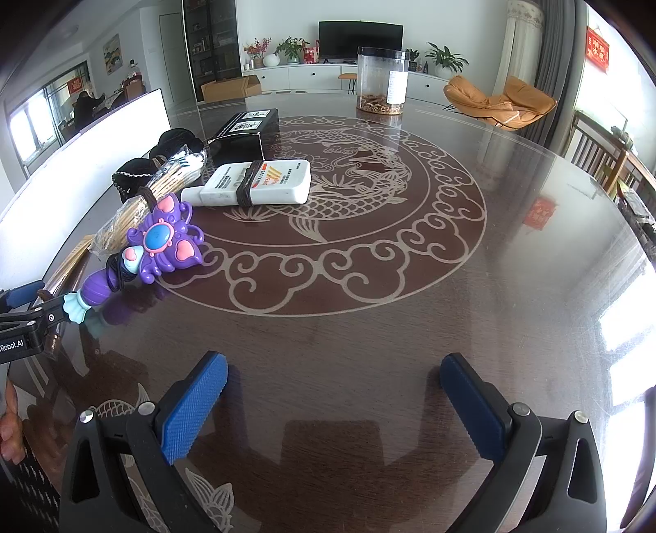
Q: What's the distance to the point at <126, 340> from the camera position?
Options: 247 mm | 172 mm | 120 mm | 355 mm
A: 120 mm
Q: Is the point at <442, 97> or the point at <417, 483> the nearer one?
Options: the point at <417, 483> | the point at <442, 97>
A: the point at <417, 483>
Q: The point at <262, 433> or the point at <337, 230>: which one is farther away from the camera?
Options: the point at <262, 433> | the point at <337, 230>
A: the point at <337, 230>
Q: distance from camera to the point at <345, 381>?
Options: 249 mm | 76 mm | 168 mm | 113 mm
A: 113 mm
